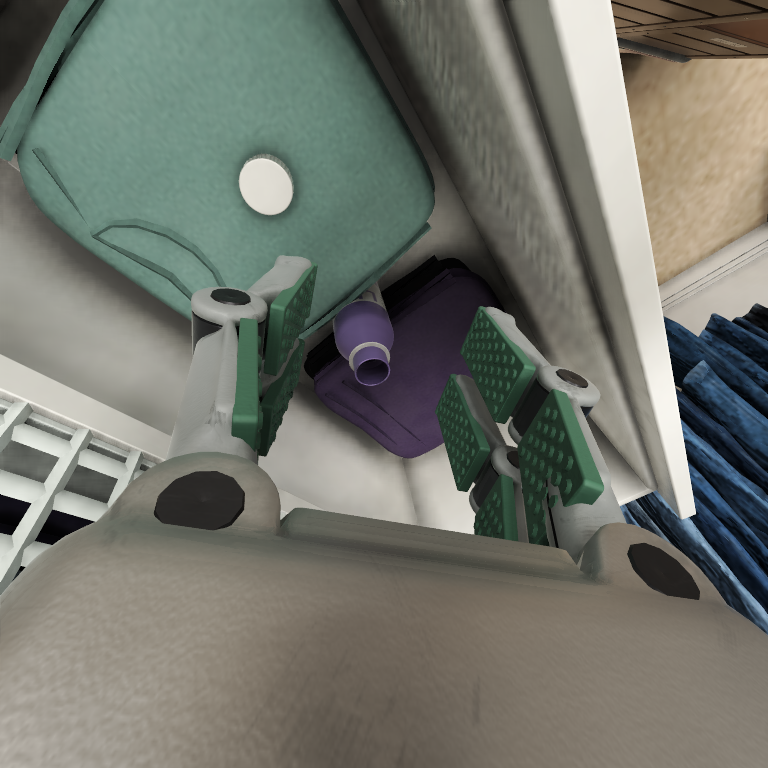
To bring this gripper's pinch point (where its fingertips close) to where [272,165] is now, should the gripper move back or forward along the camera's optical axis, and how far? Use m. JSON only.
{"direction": "forward", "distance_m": 0.099}

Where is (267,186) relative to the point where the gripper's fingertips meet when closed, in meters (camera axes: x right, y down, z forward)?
(-0.076, -0.122, 0.106)

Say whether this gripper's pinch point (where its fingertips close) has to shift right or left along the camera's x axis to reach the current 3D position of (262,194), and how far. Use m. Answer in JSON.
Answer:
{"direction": "left", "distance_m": 0.080}

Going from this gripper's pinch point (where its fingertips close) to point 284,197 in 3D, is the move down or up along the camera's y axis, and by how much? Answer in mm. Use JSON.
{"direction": "up", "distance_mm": 118}

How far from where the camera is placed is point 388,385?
43.3 cm

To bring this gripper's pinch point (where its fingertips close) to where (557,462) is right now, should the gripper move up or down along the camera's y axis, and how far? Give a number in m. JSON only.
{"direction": "down", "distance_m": 0.022}

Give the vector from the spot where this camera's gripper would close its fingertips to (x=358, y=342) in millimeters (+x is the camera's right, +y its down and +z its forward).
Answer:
(-20, -27, 161)

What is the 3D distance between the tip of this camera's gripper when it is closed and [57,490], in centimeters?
14.3

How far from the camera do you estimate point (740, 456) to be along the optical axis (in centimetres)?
66.6

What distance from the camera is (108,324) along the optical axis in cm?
27.2

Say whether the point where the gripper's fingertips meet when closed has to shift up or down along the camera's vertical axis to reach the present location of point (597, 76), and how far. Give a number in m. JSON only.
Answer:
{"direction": "up", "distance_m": 0.090}

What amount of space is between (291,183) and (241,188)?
0.105 feet

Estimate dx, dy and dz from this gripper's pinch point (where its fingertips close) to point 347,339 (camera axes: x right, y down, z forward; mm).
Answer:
(-30, -30, 168)

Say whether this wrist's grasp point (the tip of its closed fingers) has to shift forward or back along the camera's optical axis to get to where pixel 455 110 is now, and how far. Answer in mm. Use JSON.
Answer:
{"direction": "forward", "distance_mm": 72}

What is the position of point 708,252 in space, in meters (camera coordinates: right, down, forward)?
(1.239, -0.502, 1.378)

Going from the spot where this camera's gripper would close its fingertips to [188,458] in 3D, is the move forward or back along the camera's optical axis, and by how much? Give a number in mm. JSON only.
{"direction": "back", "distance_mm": 87}

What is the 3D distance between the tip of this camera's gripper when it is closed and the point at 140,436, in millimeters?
144

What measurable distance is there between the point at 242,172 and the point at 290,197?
31 millimetres

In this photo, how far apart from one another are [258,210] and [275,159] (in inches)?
1.31

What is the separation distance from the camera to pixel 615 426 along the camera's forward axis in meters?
0.341
